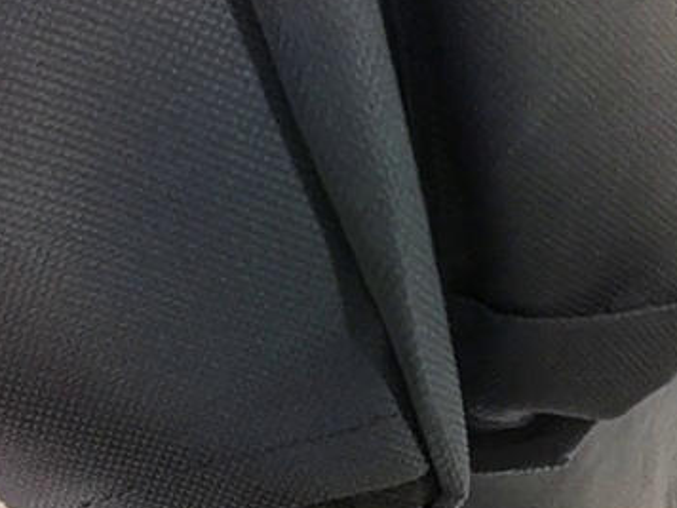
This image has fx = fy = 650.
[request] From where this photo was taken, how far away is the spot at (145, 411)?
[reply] About 8.4 cm
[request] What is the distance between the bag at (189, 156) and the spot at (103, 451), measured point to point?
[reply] About 4.3 cm
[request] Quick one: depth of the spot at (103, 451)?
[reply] About 8.4 cm
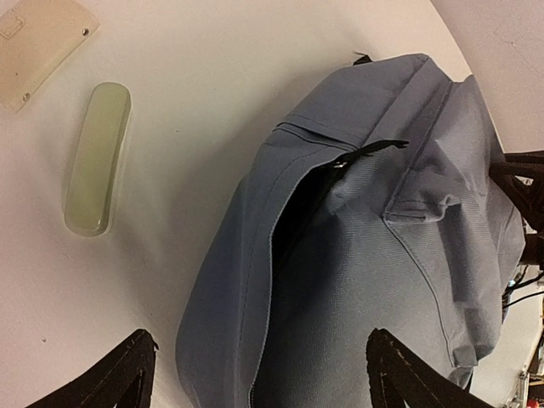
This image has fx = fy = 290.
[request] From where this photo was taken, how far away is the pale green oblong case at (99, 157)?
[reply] About 16.1 cm
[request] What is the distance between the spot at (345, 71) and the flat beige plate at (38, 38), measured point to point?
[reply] About 26.0 cm
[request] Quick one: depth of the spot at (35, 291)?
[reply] About 16.4 cm
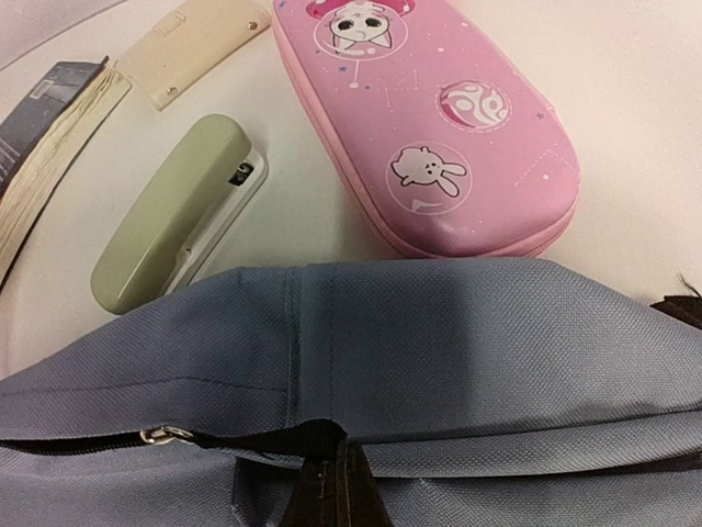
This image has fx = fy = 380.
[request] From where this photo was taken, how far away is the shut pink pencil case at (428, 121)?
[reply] About 14.4 cm
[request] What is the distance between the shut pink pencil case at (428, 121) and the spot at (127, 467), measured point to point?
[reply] About 18.7 cm
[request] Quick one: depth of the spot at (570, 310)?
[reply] About 11.4 cm
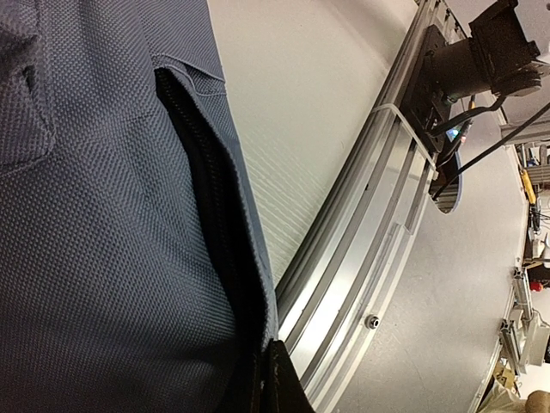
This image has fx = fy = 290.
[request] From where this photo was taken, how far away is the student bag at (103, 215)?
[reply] About 6.8 cm
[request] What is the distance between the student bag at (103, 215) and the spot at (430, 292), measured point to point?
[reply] About 30.3 cm
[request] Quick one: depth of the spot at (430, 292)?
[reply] About 26.3 cm
